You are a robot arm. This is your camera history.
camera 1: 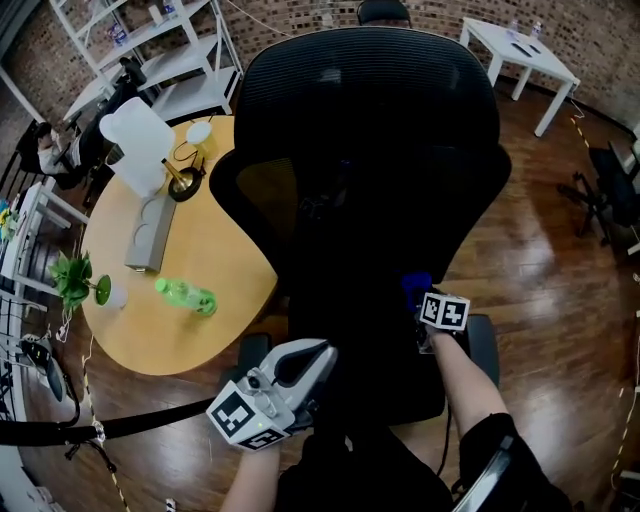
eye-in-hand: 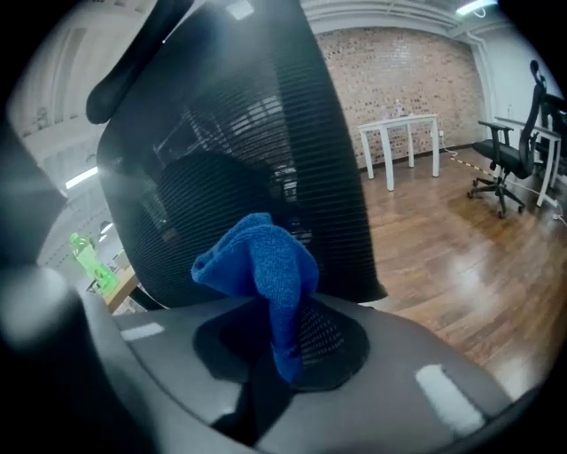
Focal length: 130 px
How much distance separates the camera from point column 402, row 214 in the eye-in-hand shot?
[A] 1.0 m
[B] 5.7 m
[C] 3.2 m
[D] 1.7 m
A
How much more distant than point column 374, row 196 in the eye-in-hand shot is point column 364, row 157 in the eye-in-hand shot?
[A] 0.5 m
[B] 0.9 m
A
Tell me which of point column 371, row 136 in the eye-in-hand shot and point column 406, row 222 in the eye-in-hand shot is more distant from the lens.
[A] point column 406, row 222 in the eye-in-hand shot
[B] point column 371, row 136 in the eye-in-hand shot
B
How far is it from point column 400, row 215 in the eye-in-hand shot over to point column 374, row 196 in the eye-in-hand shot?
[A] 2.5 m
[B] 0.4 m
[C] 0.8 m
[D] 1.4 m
B
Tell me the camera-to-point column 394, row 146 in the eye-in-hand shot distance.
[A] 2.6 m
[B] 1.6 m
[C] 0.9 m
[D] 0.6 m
B
